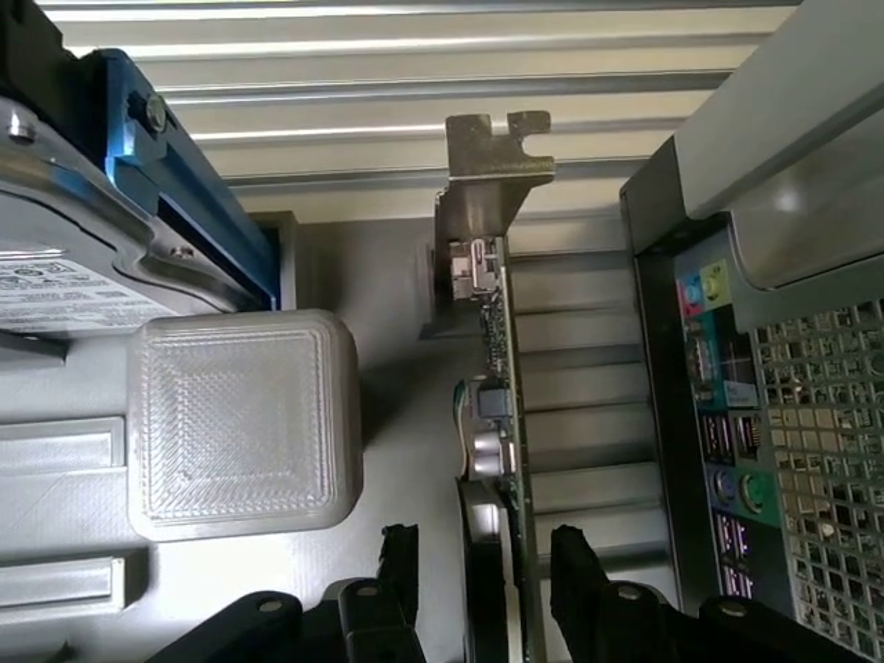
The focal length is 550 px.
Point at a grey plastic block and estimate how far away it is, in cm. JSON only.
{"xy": [242, 421], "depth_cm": 6.7}
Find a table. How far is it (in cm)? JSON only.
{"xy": [415, 83], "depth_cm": 23.4}
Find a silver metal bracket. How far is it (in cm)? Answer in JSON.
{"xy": [486, 173], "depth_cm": 9.7}
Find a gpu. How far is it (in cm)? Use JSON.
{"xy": [500, 401], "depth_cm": 13.6}
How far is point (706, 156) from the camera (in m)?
0.16
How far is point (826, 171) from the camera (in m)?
0.15
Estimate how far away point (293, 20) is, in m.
0.23
